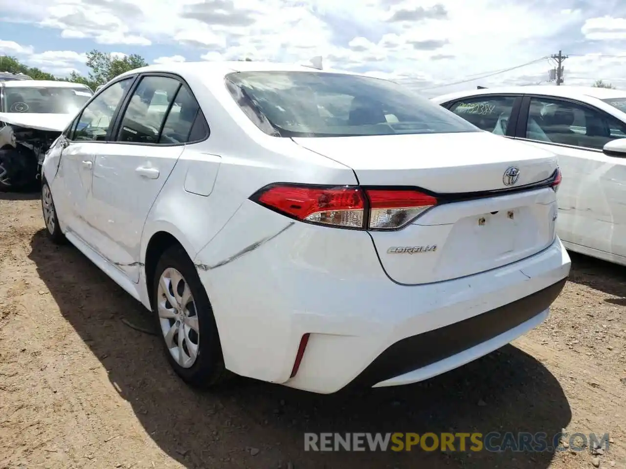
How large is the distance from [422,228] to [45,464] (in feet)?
5.92

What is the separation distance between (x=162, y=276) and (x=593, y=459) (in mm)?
2151

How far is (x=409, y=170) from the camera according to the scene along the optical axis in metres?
1.84

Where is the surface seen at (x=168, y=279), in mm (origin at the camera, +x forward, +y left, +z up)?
(2561, 731, -227)

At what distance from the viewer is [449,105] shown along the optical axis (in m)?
5.62

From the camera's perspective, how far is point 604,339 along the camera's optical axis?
3.21m

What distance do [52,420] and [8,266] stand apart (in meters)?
2.54

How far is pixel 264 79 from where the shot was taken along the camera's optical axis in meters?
2.58

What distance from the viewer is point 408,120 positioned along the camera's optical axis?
8.51ft

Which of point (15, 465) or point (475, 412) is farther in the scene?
point (475, 412)

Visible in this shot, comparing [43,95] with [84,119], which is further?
[43,95]

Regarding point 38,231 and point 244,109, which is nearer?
point 244,109

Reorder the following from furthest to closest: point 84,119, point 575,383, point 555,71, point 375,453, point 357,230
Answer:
point 555,71, point 84,119, point 575,383, point 375,453, point 357,230

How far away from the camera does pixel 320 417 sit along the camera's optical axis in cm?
242

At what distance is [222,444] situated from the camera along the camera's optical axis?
2211 mm

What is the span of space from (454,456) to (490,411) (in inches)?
15.9

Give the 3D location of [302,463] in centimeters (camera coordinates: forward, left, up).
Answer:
(212, 4, -96)

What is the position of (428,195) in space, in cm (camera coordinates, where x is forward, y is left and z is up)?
(186, -42, 14)

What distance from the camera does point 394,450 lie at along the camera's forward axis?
2219mm

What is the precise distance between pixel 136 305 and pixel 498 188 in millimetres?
2653

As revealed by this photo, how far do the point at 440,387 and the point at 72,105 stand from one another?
28.0ft

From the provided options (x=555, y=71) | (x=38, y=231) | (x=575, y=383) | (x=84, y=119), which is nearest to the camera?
(x=575, y=383)

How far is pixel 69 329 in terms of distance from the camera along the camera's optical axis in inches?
127
